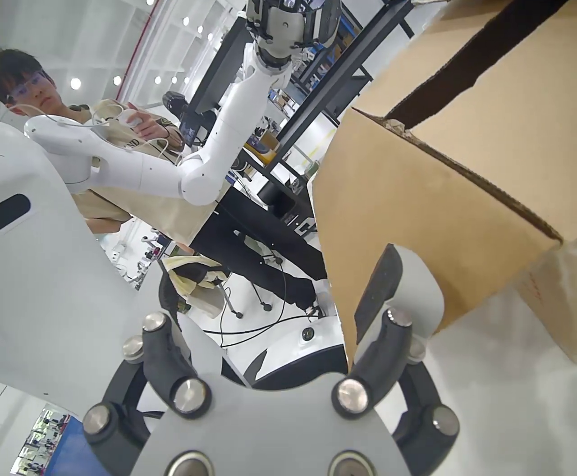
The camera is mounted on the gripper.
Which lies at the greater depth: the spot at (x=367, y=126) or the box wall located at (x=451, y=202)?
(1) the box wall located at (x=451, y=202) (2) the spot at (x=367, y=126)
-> (2) the spot at (x=367, y=126)
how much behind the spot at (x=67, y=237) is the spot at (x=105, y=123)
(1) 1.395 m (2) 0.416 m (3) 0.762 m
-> (2) 0.416 m
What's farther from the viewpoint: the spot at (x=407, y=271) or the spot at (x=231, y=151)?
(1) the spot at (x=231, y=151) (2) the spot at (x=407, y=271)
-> (1) the spot at (x=231, y=151)
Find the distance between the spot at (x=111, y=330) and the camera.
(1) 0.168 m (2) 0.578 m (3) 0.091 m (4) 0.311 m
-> (4) 0.311 m
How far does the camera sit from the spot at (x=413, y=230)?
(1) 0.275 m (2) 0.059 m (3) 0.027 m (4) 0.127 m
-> (4) 0.127 m
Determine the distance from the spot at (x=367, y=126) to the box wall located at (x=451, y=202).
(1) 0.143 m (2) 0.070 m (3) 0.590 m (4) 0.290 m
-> (1) 0.143 m
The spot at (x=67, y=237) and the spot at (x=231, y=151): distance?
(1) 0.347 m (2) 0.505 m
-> (1) 0.347 m
